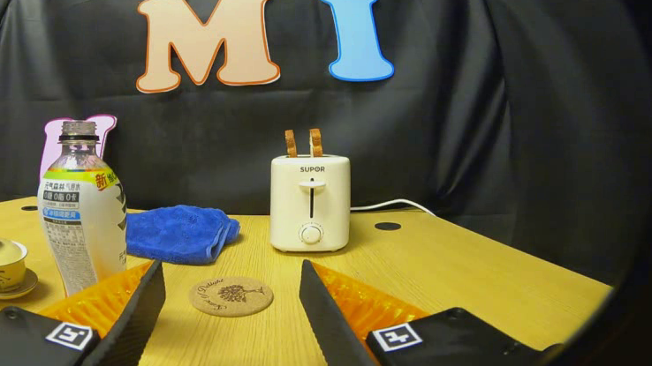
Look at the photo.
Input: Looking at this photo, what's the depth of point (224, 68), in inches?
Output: 27.5 inches.
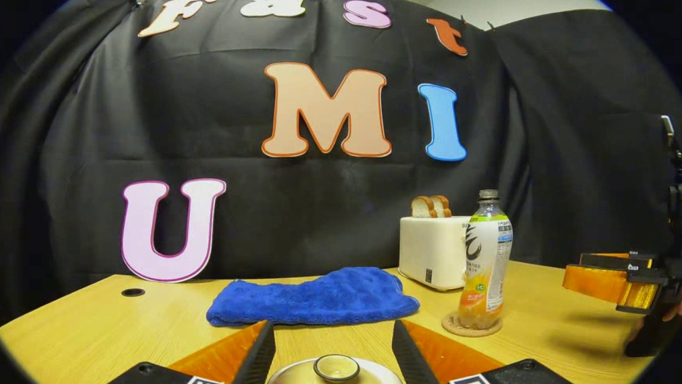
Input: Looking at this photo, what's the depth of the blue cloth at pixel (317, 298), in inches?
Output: 16.9 inches.
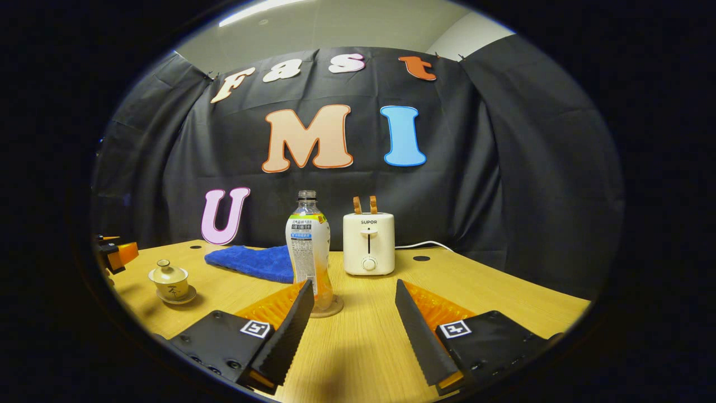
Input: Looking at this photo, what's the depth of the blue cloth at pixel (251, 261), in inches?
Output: 16.0 inches.
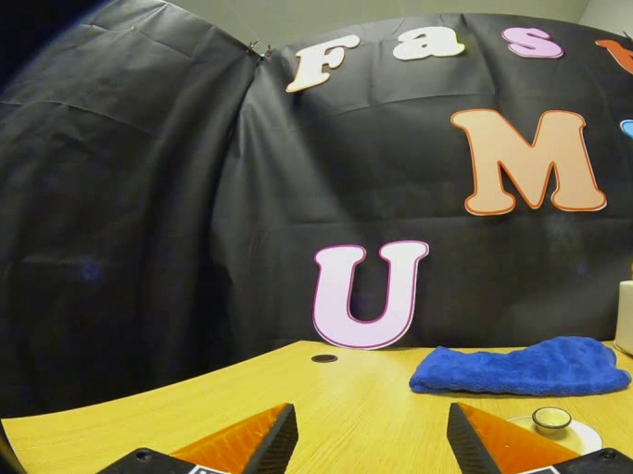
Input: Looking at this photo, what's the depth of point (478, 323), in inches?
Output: 27.0 inches.
